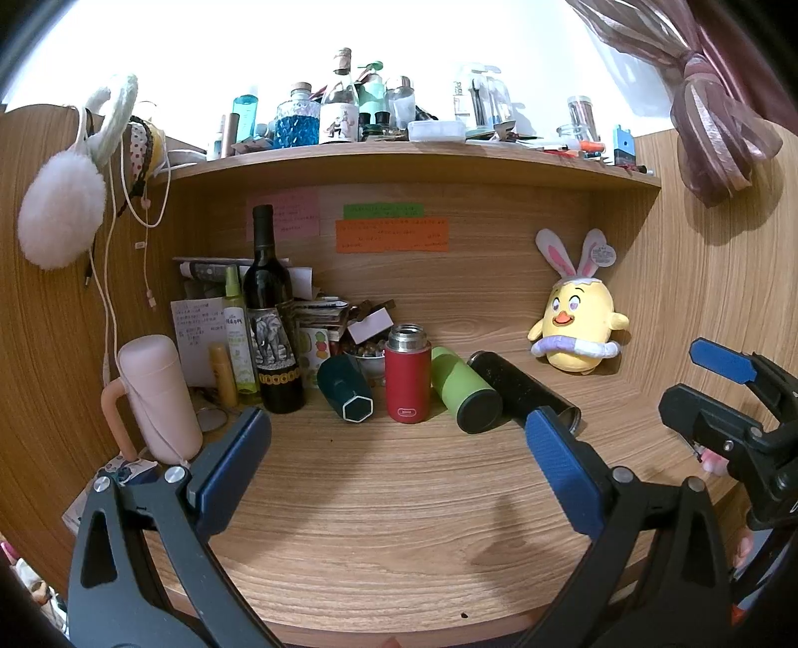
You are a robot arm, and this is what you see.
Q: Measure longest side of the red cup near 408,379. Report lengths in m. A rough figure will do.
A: 0.13 m
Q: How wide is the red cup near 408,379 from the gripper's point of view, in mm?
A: 58 mm
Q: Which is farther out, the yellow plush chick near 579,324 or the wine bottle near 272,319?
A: The yellow plush chick
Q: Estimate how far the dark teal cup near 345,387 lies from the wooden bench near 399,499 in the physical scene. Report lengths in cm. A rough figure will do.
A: 17 cm
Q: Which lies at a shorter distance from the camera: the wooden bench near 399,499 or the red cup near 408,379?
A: The wooden bench
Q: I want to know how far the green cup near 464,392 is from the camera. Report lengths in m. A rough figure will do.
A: 0.37 m
